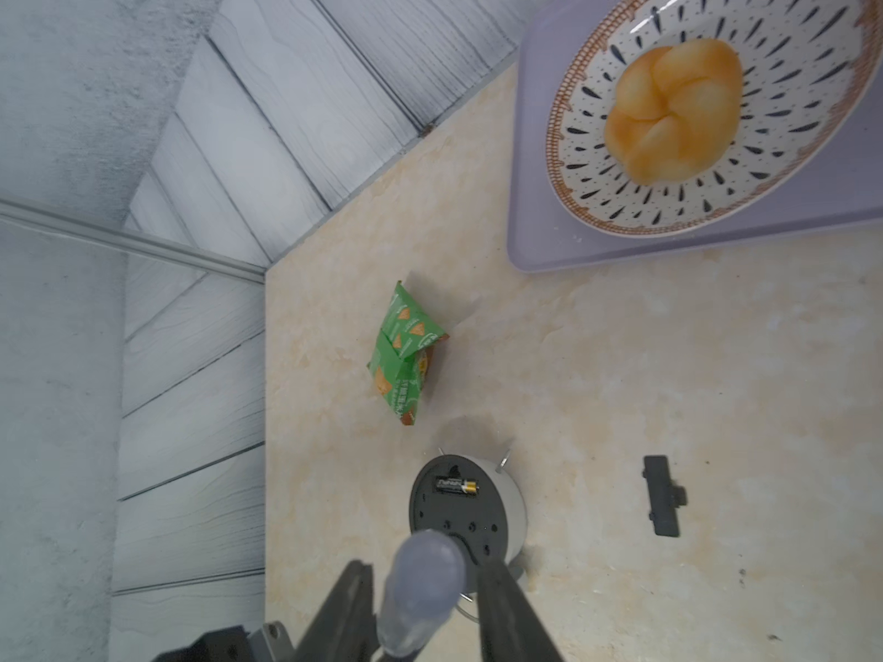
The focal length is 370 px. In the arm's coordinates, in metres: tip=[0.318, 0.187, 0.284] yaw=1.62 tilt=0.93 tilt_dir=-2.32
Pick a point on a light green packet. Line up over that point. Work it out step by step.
Light green packet: pixel (406, 338)
Going straight down, the gripper lands at: (664, 466)
Error right in the image: about -0.231 m
Error up in the image: about 0.112 m
Image right, in the arm's axes = (cos(yaw), sin(yaw)) = (cos(1.62), sin(1.62)) = (-0.049, 0.999)
Image up, in the arm's axes = (-sin(yaw), cos(yaw)) = (-0.999, -0.049)
Move = error right * image right + error up * image up = -0.231 * (-0.049, 0.999) + 0.112 * (-0.999, -0.049) = (-0.101, -0.236) m
New position = tip + move = (0.318, 0.187) + (-0.101, -0.236) = (0.217, -0.049) m
Length of the move = sqrt((-0.101)^2 + (-0.236)^2) = 0.257 m
Lined up to begin with (within 0.02 m)? 0.257 >= 0.02, so no
